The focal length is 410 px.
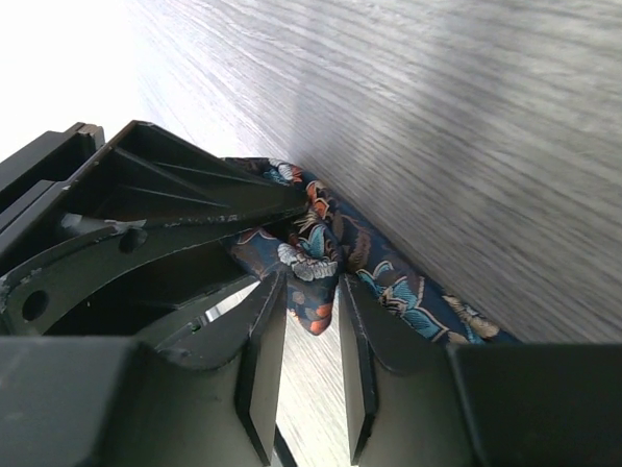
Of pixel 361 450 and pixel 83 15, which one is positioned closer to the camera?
pixel 361 450

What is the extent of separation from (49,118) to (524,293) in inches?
23.77

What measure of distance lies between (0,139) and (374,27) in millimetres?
570

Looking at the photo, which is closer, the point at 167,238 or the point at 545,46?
the point at 545,46

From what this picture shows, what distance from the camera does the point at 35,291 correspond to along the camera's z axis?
0.103 m

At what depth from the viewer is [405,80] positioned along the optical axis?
0.400 feet

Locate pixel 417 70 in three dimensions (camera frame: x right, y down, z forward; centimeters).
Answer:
(3.1, -4.7, 11.7)

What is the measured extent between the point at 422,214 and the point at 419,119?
0.095 feet

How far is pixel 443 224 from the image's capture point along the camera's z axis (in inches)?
4.78

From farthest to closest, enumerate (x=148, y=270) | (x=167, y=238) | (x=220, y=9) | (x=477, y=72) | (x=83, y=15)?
(x=83, y=15), (x=220, y=9), (x=148, y=270), (x=167, y=238), (x=477, y=72)

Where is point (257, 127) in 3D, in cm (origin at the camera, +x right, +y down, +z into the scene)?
(-2.9, -5.8, 22.5)

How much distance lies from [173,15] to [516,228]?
0.318m

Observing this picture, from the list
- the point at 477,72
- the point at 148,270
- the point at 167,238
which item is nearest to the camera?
the point at 477,72

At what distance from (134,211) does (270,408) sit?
3.21 inches

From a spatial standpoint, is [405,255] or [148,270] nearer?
[405,255]

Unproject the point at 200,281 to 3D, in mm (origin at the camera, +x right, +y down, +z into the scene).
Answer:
(-45, 20, 169)

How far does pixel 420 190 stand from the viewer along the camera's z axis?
0.416 feet

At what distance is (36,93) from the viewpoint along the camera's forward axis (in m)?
0.503

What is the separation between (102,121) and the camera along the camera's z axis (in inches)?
22.30

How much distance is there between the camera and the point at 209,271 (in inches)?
6.83

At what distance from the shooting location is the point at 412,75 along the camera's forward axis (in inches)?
4.70

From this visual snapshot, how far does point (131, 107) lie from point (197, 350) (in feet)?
1.916

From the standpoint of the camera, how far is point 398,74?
124mm
